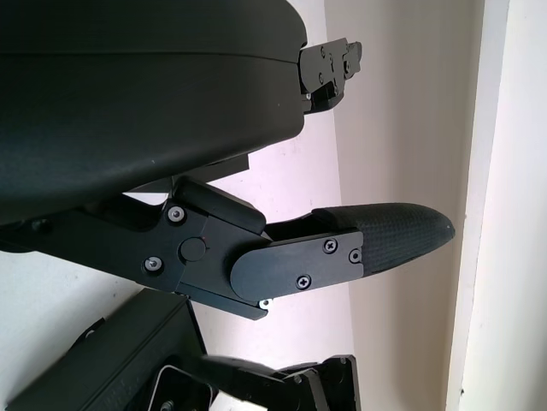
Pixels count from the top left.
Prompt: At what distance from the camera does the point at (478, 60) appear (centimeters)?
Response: Somewhere near 30.0 cm.

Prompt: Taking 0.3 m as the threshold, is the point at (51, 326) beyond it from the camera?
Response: no

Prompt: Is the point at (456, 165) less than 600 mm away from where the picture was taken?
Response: yes

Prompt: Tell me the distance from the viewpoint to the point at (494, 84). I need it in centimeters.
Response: 29.9 cm or so.

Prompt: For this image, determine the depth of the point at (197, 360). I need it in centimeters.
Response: 14.7 cm, roughly.

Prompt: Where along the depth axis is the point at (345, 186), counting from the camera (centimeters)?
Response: The camera is 43.0 cm from the point at (345, 186).

